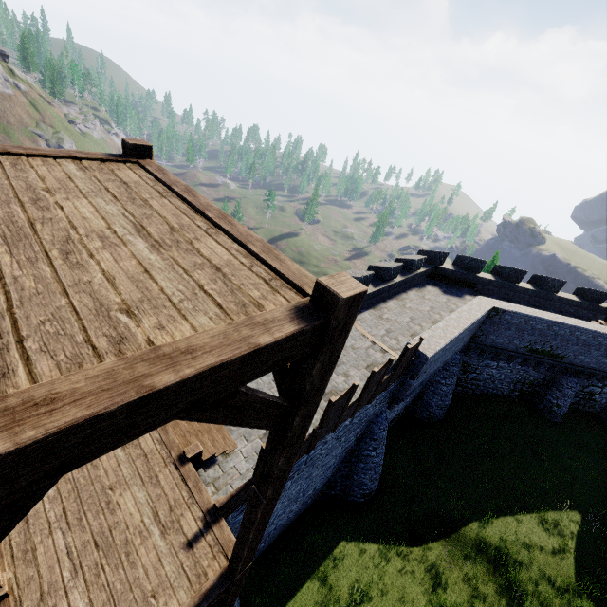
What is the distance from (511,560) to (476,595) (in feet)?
7.70

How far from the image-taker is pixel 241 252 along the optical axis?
9.06ft

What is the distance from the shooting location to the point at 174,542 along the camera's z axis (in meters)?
5.53

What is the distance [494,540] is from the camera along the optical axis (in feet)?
45.4

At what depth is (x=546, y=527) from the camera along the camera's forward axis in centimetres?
1447

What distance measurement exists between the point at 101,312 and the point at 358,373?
1047 centimetres

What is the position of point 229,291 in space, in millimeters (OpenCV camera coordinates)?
(-536, -86, 2213)

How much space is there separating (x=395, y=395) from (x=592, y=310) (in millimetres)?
18890

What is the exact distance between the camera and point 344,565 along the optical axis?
12.7 m

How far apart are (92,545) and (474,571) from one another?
50.2ft

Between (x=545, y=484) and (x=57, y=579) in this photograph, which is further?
(x=545, y=484)

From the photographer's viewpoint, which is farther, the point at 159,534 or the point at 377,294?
the point at 377,294

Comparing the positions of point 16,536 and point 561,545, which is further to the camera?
point 561,545

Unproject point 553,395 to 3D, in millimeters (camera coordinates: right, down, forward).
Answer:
(16687, 6175, 20266)

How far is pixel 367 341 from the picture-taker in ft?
42.9

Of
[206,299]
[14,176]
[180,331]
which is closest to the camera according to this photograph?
[180,331]

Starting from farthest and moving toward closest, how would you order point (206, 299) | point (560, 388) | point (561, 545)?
point (560, 388) > point (561, 545) > point (206, 299)

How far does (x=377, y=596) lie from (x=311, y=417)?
13977 mm

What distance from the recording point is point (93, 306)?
1756 millimetres

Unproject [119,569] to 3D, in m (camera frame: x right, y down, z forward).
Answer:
(-3.07, 4.45, 5.08)

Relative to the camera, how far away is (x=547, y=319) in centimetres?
1727

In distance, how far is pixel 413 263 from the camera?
1748cm

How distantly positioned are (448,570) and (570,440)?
12.9m
